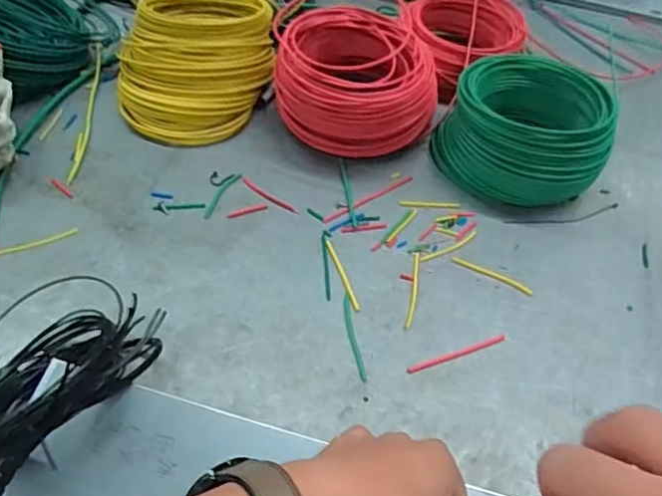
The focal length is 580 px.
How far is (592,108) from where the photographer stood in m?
0.672

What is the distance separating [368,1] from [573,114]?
15.08 inches

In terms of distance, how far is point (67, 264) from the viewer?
54.0 centimetres

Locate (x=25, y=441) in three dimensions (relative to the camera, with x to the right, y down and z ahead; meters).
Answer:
(-0.186, 0.118, 0.346)

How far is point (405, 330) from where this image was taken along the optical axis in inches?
21.09

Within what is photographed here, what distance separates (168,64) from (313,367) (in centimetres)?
43.0

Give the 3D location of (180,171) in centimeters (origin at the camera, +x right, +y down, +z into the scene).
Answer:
(-16.6, -8.3, 64.9)

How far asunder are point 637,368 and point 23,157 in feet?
2.160

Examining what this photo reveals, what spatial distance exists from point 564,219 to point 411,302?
0.230 meters

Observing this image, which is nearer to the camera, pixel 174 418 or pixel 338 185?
pixel 174 418

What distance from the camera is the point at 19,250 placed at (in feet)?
1.748

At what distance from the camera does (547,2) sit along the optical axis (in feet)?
3.360

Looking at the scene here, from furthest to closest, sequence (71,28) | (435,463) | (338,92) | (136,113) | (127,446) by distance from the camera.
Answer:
(71,28) → (136,113) → (338,92) → (127,446) → (435,463)

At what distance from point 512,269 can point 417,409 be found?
0.202 metres

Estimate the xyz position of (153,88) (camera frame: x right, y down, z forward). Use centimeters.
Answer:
(-21.1, -18.8, 70.5)

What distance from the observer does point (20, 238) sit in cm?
55.1

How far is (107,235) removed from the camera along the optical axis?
1.864ft

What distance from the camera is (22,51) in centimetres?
71.6

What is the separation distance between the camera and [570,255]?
624 millimetres

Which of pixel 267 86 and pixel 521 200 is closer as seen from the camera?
pixel 521 200

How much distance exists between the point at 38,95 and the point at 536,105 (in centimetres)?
58.0

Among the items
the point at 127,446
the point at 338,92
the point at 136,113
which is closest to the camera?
the point at 127,446

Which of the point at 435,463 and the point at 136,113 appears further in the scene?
the point at 136,113
